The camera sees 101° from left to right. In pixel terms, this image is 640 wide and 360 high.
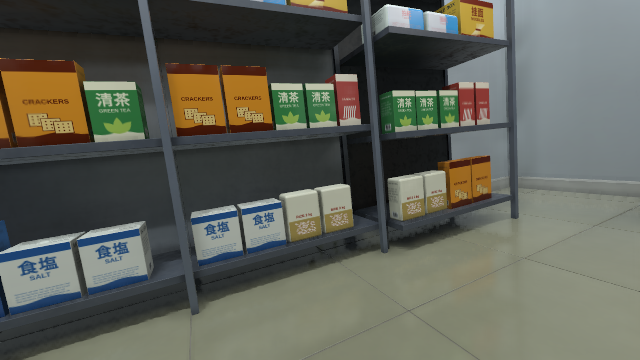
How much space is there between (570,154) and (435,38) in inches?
62.95

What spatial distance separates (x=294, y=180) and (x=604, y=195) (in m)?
2.112

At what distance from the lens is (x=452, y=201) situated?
1342mm

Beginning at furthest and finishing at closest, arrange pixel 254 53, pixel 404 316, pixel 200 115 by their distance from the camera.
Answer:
pixel 254 53
pixel 200 115
pixel 404 316

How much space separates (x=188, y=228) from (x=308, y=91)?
795 mm

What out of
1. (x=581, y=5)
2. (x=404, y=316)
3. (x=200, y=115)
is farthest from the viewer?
(x=581, y=5)

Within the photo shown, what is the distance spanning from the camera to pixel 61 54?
0.965 metres

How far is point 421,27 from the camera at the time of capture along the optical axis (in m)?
1.191

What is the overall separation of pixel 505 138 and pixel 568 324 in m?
2.061

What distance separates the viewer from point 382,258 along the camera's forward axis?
3.877 ft

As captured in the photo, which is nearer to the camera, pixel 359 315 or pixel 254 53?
pixel 359 315

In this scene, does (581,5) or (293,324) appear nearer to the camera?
(293,324)

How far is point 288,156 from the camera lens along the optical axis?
1354 millimetres

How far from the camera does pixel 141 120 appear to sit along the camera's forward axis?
0.838 m

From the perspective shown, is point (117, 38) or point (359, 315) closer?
point (359, 315)

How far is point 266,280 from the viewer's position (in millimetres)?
1090

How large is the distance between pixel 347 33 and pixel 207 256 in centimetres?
113.4

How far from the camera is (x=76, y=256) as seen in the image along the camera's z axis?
0.806 m

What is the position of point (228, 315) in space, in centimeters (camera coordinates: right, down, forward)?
(-30.2, 44.8, 87.3)

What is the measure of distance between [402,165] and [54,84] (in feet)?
5.252

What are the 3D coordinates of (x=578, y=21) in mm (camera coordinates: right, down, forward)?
(1777, -1089, 1816)

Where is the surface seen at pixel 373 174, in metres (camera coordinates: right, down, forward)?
(0.324, -0.033, 1.599)

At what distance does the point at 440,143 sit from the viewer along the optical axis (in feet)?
5.982
